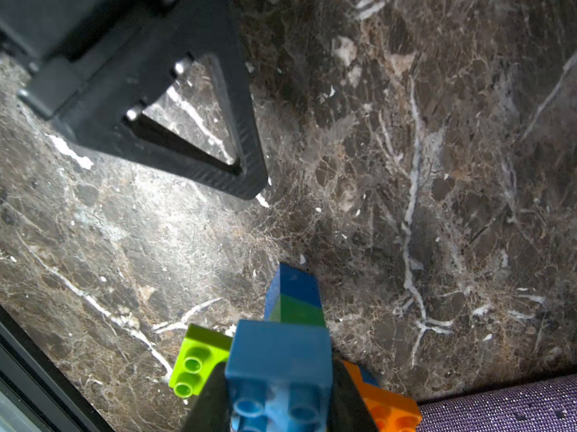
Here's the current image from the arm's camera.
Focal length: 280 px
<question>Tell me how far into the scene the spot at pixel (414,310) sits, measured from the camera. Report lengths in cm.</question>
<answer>24.2</answer>
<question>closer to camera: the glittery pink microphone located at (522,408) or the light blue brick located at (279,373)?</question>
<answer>light blue brick</answer>
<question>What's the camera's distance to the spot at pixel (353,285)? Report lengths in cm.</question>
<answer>23.1</answer>
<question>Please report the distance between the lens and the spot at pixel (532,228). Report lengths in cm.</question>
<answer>21.9</answer>
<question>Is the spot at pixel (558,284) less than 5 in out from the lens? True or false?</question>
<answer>False</answer>
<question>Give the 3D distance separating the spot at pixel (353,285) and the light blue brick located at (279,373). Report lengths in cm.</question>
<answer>16.2</answer>
